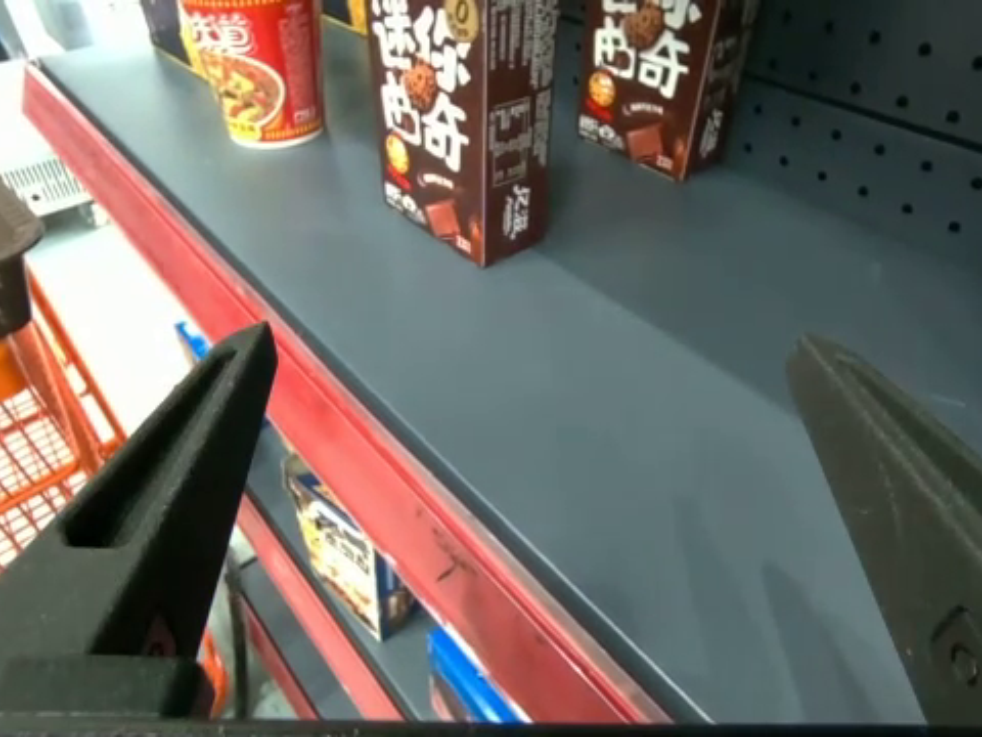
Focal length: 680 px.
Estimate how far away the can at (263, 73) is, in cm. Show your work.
Actual span ≈ 7.5 cm
Opposite edges: (201, 73), (320, 73)
Apparent span = 320 - 201 = 119 px
Depth = focal length × actual span / apparent span = 680 × 7.5 / 119 = 42.9 cm
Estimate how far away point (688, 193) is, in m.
0.43
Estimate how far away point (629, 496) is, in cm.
26.1
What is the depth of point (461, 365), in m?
0.31
